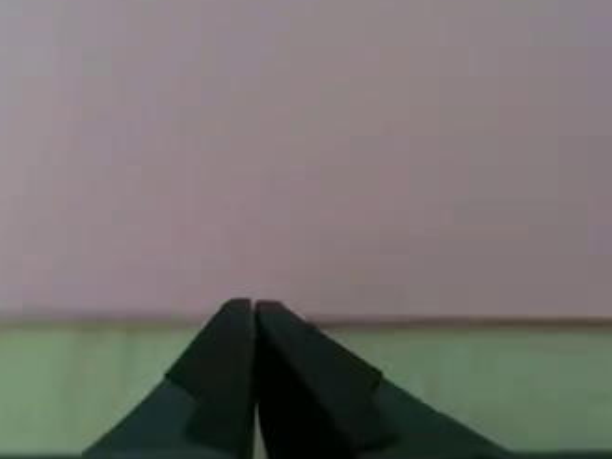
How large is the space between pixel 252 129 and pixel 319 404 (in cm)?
8.0

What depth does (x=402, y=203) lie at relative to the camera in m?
0.121

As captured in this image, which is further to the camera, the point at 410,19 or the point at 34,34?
the point at 34,34

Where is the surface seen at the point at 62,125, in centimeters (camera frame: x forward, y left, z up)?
(15.1, 6.4, 2.8)

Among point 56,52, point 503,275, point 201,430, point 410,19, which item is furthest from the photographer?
point 56,52

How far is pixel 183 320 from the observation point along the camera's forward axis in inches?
4.76

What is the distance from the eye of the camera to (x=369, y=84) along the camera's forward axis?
134 millimetres

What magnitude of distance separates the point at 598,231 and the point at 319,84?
0.062 meters

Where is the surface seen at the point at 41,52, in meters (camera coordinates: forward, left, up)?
(0.165, 0.076, 0.051)

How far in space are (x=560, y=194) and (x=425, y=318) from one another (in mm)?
32

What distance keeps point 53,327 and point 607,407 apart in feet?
0.342

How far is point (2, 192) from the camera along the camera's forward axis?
5.77 inches

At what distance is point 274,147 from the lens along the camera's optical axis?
0.133 m

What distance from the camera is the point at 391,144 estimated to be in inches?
5.00

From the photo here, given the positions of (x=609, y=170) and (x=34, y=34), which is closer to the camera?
(x=609, y=170)

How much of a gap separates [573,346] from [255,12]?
0.336 feet

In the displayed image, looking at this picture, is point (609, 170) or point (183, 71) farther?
point (183, 71)

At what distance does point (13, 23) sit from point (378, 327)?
144 mm

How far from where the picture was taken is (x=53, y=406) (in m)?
0.119

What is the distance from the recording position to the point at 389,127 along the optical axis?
12.8cm

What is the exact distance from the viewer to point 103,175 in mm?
141

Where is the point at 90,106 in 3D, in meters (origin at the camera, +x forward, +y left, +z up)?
(0.152, 0.056, 0.032)

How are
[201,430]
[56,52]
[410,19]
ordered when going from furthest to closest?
[56,52] → [410,19] → [201,430]
